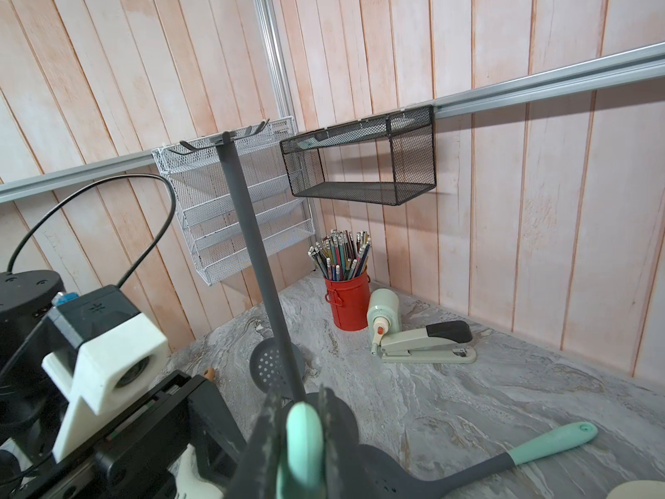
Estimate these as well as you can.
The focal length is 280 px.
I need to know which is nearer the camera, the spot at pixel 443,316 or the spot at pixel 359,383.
spot at pixel 359,383
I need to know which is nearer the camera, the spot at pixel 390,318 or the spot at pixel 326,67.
spot at pixel 390,318
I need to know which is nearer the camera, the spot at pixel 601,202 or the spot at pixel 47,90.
spot at pixel 601,202
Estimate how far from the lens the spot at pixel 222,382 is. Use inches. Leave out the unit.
21.7
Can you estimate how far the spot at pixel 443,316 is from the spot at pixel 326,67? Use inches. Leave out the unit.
23.4
